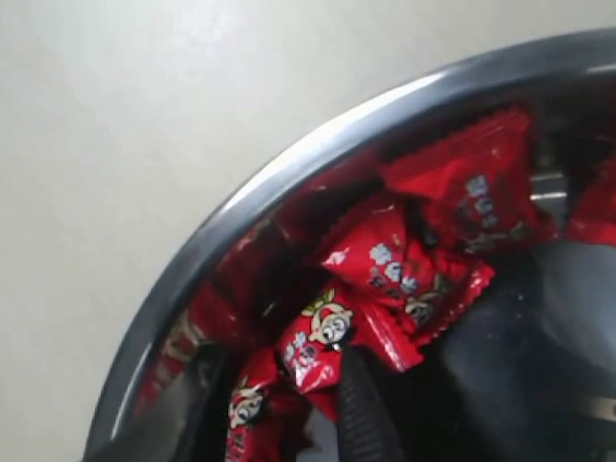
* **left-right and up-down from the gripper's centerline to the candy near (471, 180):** right: 3.7 cm, then up: 4.6 cm
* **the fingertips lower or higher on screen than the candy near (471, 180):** lower
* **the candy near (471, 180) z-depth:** 10.7 cm
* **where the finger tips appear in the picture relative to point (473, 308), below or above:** below
